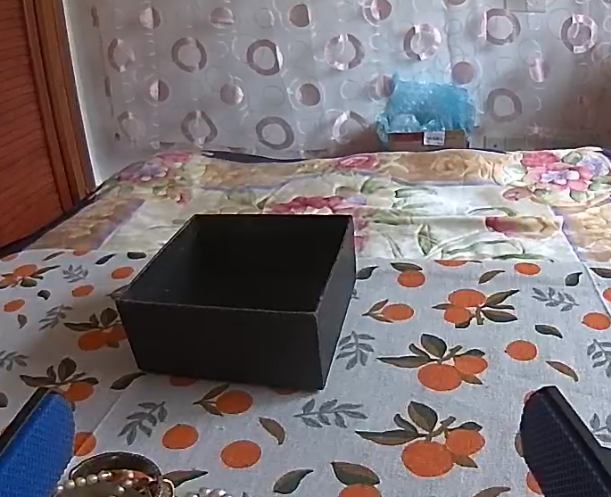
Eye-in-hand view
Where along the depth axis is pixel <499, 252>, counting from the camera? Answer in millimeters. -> 1012 mm
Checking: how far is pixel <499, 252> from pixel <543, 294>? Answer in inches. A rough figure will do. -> 26 in
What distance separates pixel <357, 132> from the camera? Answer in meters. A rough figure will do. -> 2.20 m
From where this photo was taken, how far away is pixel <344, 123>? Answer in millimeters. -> 2195 mm
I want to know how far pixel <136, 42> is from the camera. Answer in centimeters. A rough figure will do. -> 216 cm
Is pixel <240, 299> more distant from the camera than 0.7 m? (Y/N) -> N
